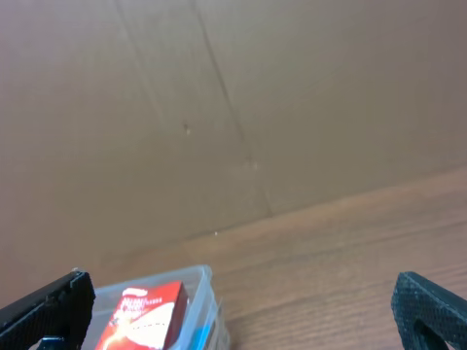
**In the wrist camera, up or down from the end effector centerline, how far is the container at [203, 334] in inches? Roughly is fine. Leave out the unit. Positive means up.**
-8

